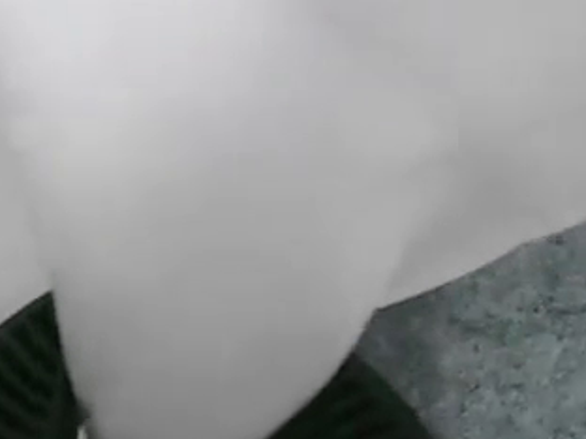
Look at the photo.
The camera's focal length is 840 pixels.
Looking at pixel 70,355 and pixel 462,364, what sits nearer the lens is pixel 70,355.
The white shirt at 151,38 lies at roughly 12.7 cm from the camera.
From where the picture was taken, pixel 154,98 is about 12.9 cm away.
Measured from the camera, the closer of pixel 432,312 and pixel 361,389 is pixel 361,389.
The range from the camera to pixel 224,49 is 12.9 cm.
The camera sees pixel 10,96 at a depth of 12.6 cm.
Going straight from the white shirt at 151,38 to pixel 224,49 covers 1.2 cm.
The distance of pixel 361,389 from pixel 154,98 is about 5.4 cm.
